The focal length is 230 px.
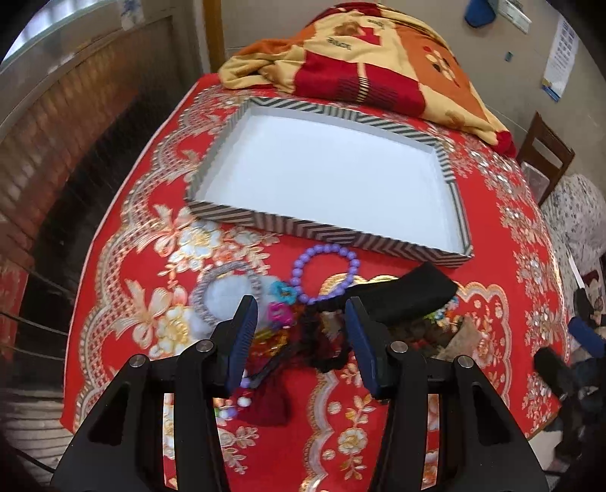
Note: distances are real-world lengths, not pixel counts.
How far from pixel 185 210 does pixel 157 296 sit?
0.11 meters

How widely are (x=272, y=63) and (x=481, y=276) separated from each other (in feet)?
1.81

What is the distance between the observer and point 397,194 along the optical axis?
290mm

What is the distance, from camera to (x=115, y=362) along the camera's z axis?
0.17m

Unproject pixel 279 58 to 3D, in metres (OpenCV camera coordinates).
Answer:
(-0.043, -0.399, 0.370)

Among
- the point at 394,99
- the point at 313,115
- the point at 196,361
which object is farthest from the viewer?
the point at 394,99

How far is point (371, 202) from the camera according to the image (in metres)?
0.28

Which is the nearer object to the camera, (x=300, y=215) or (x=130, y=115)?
(x=300, y=215)

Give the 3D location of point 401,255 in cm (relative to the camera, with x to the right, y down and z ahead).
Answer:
(11.2, 0.8, 24.0)

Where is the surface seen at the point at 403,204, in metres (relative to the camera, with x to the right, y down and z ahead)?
(0.135, -0.058, 0.283)

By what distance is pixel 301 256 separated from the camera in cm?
23.2

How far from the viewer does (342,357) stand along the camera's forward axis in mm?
179

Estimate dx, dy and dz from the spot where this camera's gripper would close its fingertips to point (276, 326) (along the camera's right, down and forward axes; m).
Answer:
(-0.019, 0.031, 0.055)

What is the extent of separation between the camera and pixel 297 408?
175mm

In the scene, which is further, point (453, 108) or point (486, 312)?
point (453, 108)

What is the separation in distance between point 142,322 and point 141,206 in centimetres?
15.3

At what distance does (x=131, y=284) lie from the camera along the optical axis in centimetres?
21.0

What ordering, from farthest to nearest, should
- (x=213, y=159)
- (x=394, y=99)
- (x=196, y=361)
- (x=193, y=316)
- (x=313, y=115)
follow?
(x=394, y=99) > (x=313, y=115) > (x=213, y=159) > (x=193, y=316) > (x=196, y=361)

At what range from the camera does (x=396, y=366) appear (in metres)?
0.07

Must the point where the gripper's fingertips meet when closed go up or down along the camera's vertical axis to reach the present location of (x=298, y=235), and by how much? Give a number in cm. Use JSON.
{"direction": "up", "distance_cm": 4.7}

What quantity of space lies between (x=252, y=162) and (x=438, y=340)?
0.30m

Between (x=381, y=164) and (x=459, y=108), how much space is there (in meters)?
0.33

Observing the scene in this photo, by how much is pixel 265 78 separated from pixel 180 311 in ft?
1.54

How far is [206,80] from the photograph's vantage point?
1.362 feet

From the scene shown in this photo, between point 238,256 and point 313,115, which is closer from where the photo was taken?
point 238,256

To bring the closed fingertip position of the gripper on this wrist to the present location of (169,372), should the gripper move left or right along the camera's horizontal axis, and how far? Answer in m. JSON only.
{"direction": "left", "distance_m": 0.047}

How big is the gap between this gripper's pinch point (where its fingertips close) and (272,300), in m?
0.06
